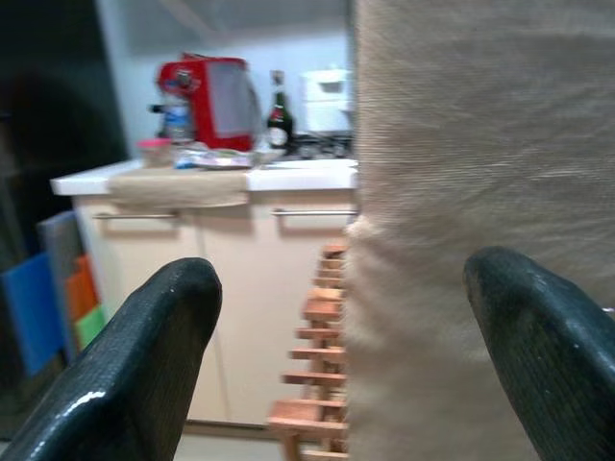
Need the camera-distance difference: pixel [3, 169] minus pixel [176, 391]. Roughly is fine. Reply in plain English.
Pixel [3, 169] sits 33 inches further back.
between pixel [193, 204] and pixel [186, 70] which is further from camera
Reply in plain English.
I'd go with pixel [186, 70].
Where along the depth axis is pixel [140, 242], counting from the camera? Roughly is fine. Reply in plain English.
Close to 36 inches.
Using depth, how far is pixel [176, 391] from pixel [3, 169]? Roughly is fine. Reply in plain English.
Close to 44 inches.
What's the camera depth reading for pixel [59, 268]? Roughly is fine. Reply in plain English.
Close to 36 inches.
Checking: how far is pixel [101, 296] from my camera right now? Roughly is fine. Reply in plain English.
I'd say 38 inches.
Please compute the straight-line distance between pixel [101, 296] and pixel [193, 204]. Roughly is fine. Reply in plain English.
About 14 inches.
